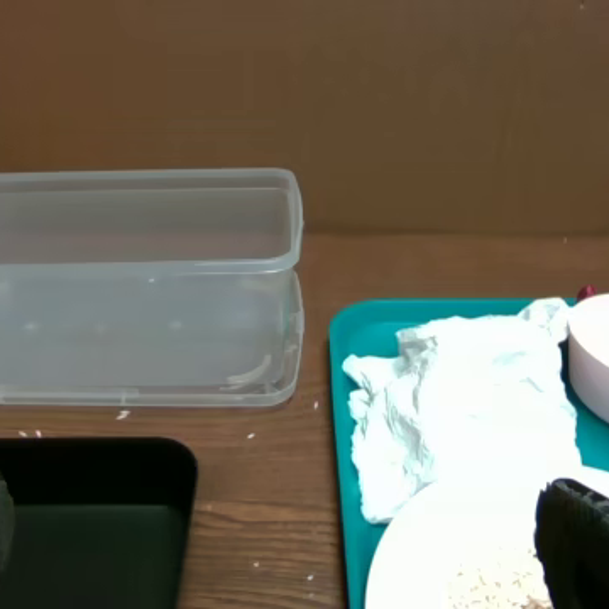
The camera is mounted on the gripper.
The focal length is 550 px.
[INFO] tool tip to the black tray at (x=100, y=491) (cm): 22.8
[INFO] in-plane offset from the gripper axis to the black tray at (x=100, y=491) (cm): 9.4 to the left, 14.5 down
